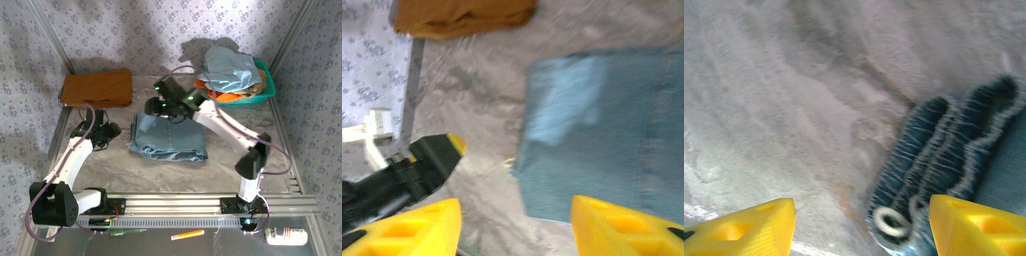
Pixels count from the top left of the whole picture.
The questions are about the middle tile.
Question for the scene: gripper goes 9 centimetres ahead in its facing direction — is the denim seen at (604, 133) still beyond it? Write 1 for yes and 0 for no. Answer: 1
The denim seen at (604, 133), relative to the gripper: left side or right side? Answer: The denim seen at (604, 133) is positioned to the gripper's right.
